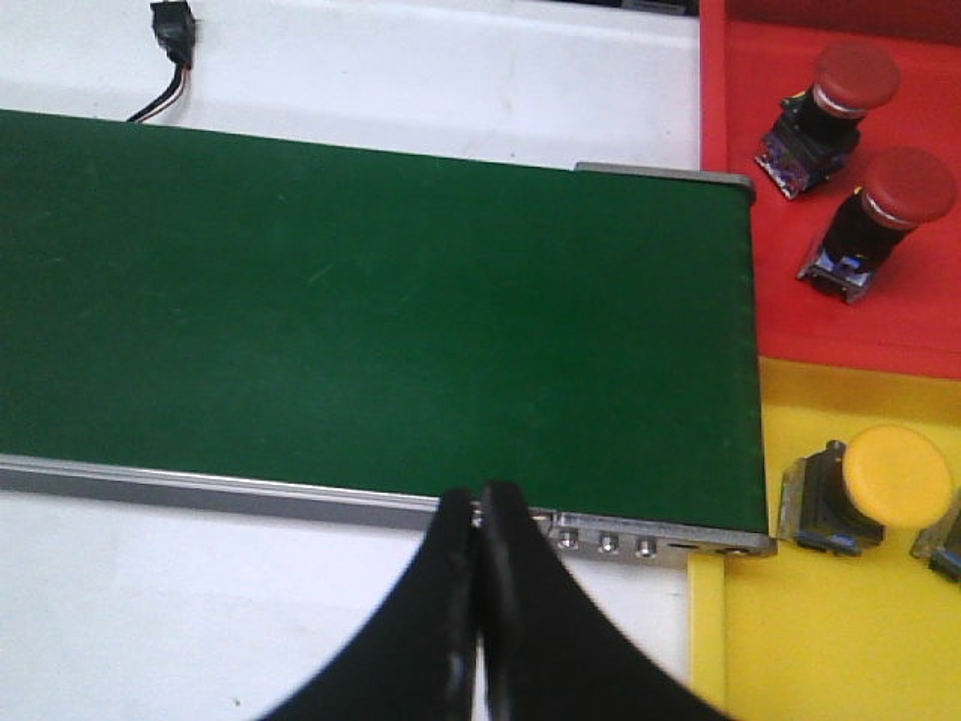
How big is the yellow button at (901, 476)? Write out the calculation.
Actual span ≈ 3.6 cm
Endpoints: (844, 476), (949, 476)
Apparent span = 949 - 844 = 105 px
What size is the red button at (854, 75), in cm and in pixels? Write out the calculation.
Actual span ≈ 3.7 cm
Endpoints: (816, 75), (898, 75)
Apparent span = 898 - 816 = 82 px
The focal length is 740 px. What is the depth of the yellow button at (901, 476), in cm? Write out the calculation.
Depth = focal length × actual span / apparent span = 740 × 3.6 / 105 = 25.4 cm
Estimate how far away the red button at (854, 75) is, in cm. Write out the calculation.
Depth = focal length × actual span / apparent span = 740 × 3.7 / 82 = 33.4 cm
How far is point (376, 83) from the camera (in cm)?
42.8
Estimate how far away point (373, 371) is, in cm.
28.4
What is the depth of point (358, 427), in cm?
27.5
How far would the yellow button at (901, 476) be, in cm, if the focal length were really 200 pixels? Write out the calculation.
Depth = focal length × actual span / apparent span = 200 × 3.6 / 105 = 6.9 cm
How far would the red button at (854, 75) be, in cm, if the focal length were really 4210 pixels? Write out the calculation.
Depth = focal length × actual span / apparent span = 4210 × 3.7 / 82 = 190.0 cm
